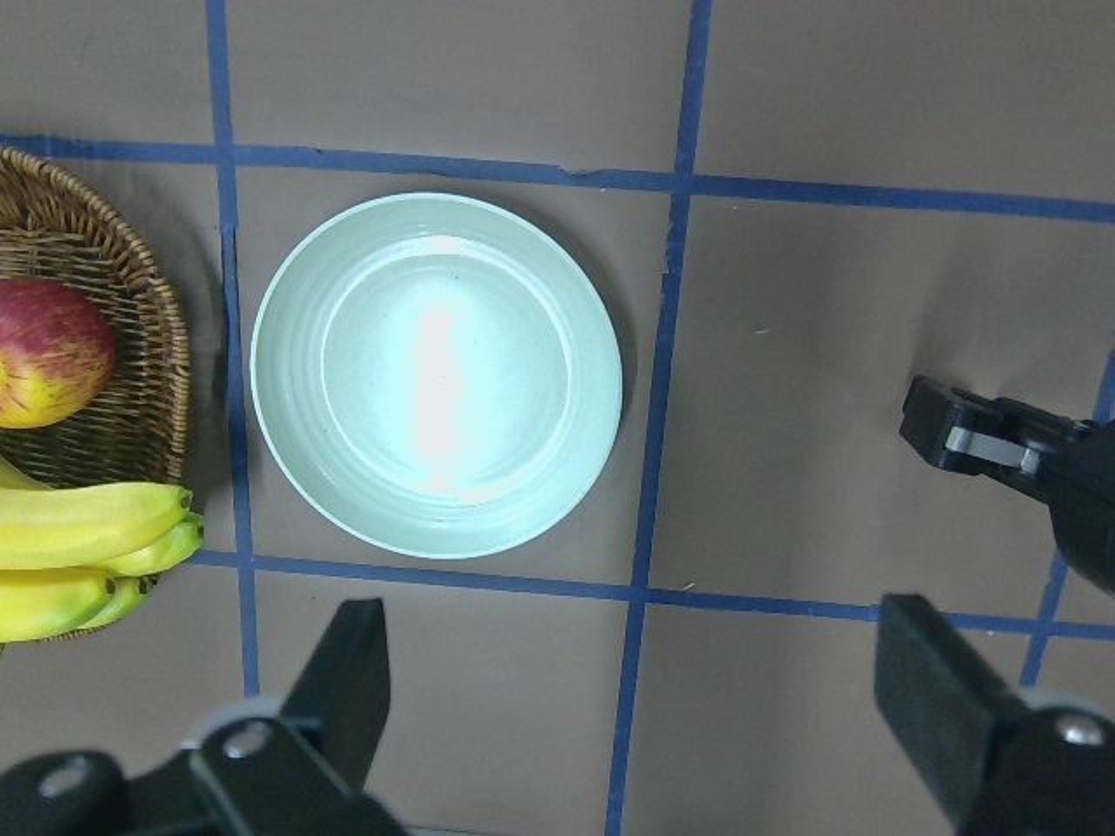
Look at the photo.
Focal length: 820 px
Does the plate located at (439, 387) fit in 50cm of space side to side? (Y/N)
Y

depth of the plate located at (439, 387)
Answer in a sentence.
The plate located at (439, 387) sits 44.6cm from the camera.

